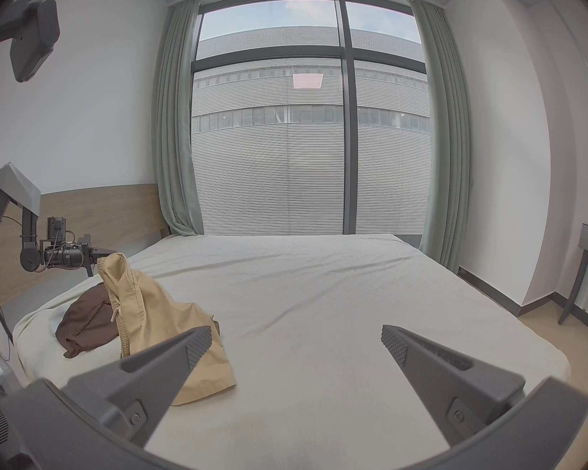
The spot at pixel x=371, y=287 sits 67 centimetres from the camera.
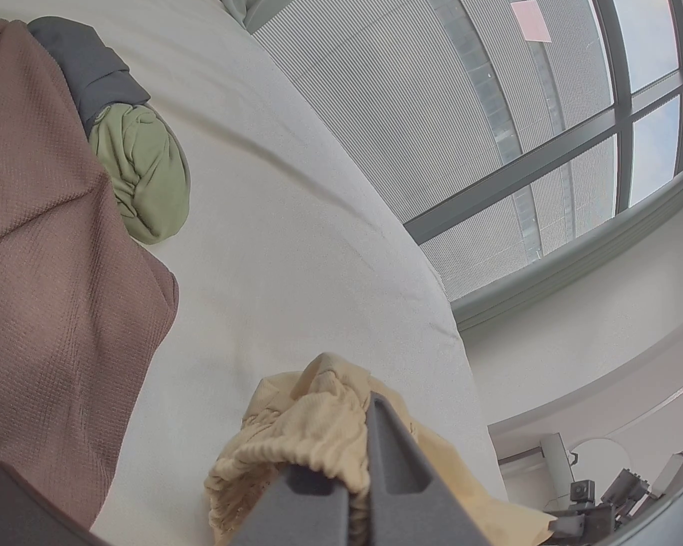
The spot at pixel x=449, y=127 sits 111 centimetres from the camera.
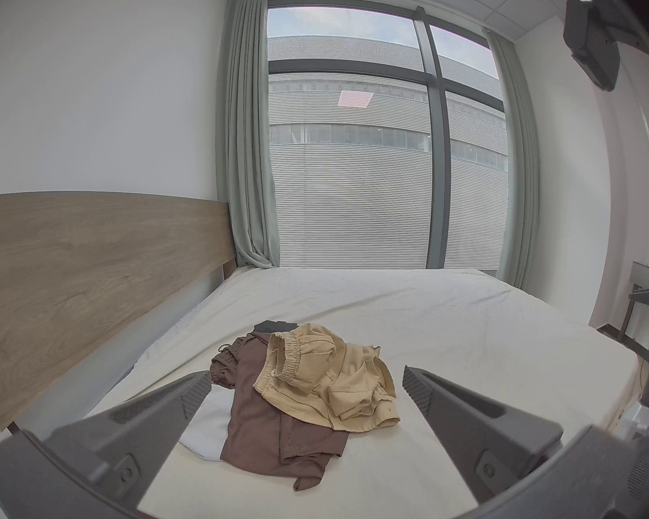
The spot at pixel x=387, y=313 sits 82 centimetres from the camera.
